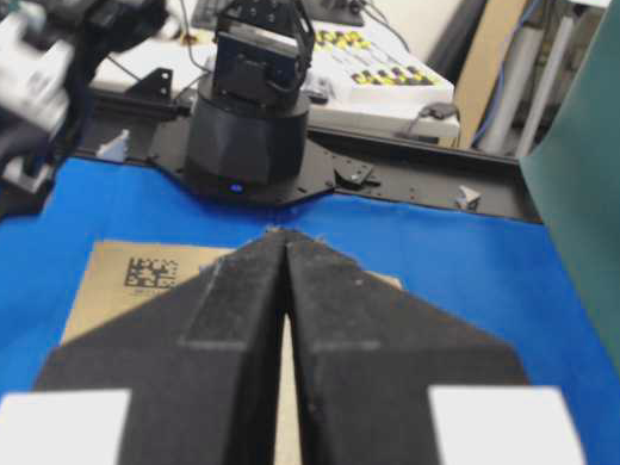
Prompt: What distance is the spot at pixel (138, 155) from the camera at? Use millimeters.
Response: 841 mm

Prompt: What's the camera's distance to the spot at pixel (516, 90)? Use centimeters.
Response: 302.8 cm

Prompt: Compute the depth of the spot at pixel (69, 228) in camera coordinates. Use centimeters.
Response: 69.3 cm

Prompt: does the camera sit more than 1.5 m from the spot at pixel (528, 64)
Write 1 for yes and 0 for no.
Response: 1

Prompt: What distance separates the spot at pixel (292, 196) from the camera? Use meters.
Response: 0.796 m

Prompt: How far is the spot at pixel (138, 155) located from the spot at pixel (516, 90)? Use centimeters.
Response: 244.7 cm

